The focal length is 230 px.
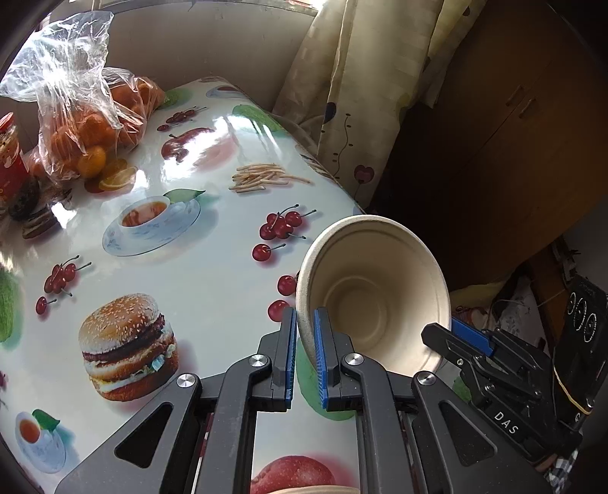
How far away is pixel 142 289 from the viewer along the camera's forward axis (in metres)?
0.17

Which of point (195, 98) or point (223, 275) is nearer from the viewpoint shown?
point (223, 275)

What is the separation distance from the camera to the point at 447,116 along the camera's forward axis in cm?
58.1

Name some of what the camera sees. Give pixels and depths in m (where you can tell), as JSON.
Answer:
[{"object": "beige paper bowl", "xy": [374, 289], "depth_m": 0.191}, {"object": "fruit-print tablecloth", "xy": [198, 265], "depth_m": 0.194}, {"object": "curtain", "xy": [342, 113], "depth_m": 0.365}, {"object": "red jar", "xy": [10, 159]}]

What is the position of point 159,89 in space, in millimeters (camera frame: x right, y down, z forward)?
(-235, -273, 256)

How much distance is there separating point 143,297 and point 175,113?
11.80 inches

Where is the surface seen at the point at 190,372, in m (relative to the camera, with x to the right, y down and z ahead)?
(-0.087, 0.091, 0.150)

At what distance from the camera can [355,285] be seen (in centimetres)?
18.8

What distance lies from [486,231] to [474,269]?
0.16 m

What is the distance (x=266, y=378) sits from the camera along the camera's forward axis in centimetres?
7.6

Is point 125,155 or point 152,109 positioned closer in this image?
point 125,155

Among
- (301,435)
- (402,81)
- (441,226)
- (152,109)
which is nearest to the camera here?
(301,435)

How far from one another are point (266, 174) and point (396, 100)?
28.7 centimetres

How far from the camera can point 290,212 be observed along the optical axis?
0.25m

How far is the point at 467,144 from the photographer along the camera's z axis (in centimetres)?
57.2

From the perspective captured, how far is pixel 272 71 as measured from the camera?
45.6 cm

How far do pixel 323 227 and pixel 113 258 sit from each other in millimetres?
218

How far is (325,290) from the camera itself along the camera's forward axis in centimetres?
17.3
